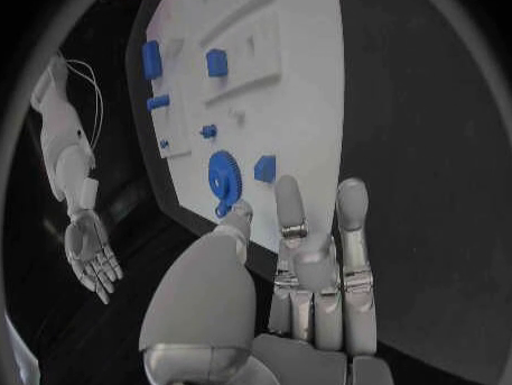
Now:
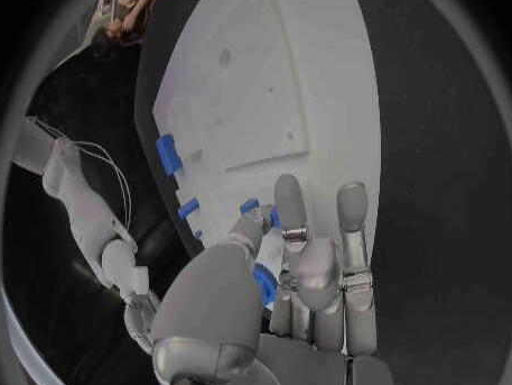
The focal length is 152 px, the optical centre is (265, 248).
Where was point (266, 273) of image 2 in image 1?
[225, 155]
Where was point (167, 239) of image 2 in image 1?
[140, 198]
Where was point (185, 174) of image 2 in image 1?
[163, 81]
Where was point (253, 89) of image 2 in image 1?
out of view
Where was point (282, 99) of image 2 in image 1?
out of view
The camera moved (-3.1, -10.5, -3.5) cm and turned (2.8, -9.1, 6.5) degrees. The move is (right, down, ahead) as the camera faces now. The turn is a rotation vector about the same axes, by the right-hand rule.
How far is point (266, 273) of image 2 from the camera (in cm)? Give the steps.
Same point in image 1: (225, 155)
Lens distortion: too large to triangulate
Estimated depth ~ 21.4 cm
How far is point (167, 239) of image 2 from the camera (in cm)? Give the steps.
Same point in image 1: (140, 198)
Lens distortion: too large to triangulate
Estimated depth ~ 118.8 cm
